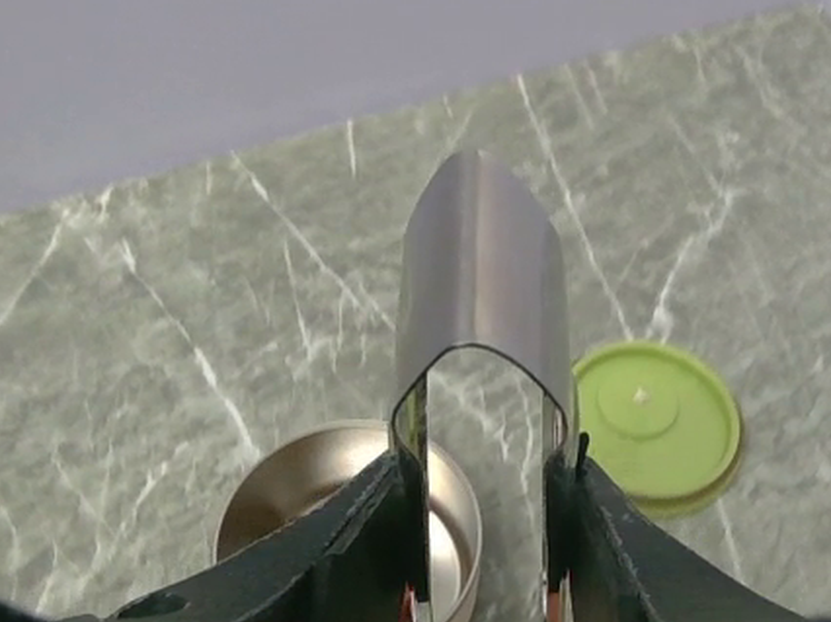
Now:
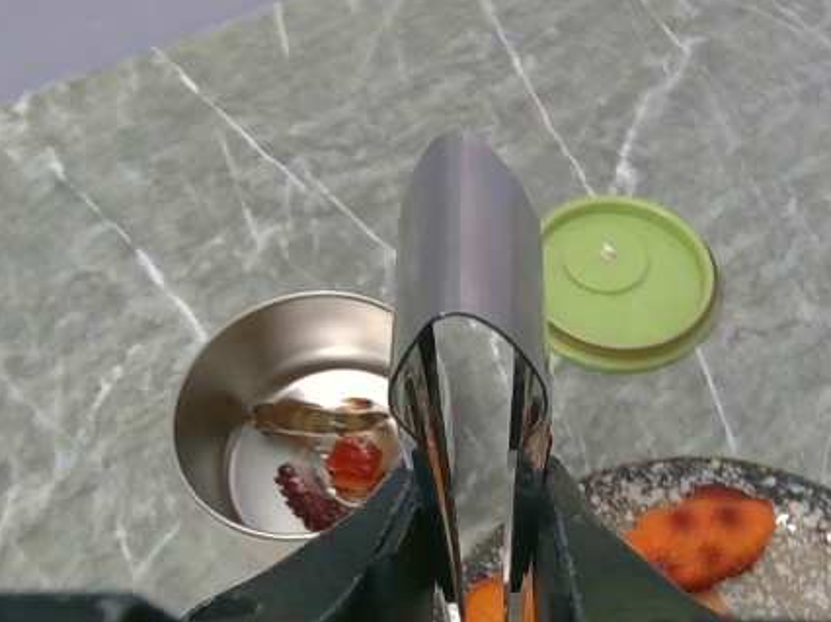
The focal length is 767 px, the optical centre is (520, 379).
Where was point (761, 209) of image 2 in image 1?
[789, 365]
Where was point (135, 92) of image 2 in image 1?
[209, 194]
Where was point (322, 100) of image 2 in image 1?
[383, 218]
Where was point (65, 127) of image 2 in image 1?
[141, 222]
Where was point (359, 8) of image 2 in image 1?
[425, 132]
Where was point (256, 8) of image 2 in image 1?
[330, 123]
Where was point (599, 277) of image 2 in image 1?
[630, 421]
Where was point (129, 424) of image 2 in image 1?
[169, 522]
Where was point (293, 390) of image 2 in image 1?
hidden
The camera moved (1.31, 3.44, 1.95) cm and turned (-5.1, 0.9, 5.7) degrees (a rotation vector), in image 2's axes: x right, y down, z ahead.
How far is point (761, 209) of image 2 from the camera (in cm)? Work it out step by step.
Same point in image 1: (789, 365)
Lens distortion: small
With the camera's turn undone = (789, 365) rotated by (5.1, -0.9, -5.7) degrees = (771, 271)
Disparity in y = 271 − 209 = 62 px
Pixels from centre = 271 − 379 = -108 px
Depth = (focal length × move down − pixels from centre × move ahead) ÷ disparity = (767 × 3.44 − (-108) × 1.95) ÷ 62 = (2638.48 − (-210.6)) ÷ 62 = 2849.08 ÷ 62 = 46.0 cm
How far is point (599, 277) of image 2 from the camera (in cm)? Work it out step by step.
Same point in image 1: (630, 421)
Lens distortion: small
With the camera's turn undone = (630, 421) rotated by (5.1, -0.9, -5.7) degrees = (618, 342)
Disparity in y = 342 − 277 = 65 px
Pixels from centre = 342 − 379 = -37 px
Depth = (focal length × move down − pixels from centre × move ahead) ÷ disparity = (767 × 3.44 − (-37) × 1.95) ÷ 65 = (2638.48 − (-72.15)) ÷ 65 = 2710.63 ÷ 65 = 41.7 cm
